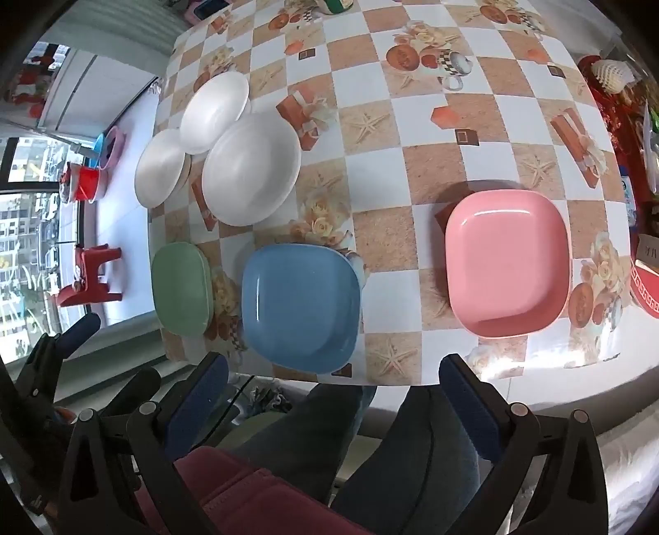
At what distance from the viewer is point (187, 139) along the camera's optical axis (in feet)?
1.09

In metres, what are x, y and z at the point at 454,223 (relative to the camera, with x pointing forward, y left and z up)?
(0.235, -0.125, 0.059)

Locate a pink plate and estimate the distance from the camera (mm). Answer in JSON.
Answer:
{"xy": [506, 263], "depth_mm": 220}

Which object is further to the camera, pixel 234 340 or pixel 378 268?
pixel 234 340

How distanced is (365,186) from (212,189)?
21.7 cm

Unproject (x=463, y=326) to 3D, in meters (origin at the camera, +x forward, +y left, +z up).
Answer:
(0.227, -0.131, -0.046)

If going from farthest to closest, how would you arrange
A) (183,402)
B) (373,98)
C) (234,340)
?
(234,340), (373,98), (183,402)

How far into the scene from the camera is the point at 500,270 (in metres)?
0.22

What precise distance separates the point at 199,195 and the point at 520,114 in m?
0.46

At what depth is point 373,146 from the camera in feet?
0.83

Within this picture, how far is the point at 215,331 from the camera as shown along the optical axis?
34.3 cm

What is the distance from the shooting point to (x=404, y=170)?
0.805 ft

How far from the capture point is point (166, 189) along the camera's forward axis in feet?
1.17

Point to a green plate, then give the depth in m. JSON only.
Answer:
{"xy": [181, 288], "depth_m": 0.353}

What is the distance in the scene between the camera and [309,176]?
0.28 m

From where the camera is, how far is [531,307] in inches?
8.33

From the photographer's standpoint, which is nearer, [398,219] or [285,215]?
[398,219]

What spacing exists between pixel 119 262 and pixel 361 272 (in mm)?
1867

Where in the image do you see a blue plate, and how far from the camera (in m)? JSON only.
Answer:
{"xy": [300, 307], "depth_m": 0.292}

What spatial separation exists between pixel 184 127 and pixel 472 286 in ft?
1.60
